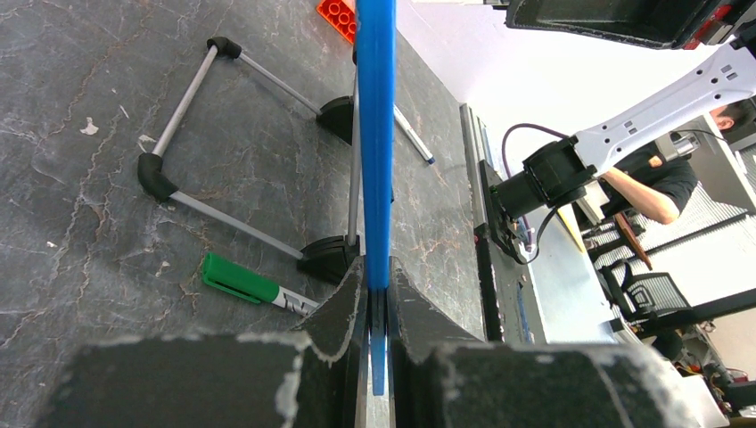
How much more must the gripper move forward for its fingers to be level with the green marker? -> 19 millimeters.
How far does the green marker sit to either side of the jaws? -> Left 77 millimeters.
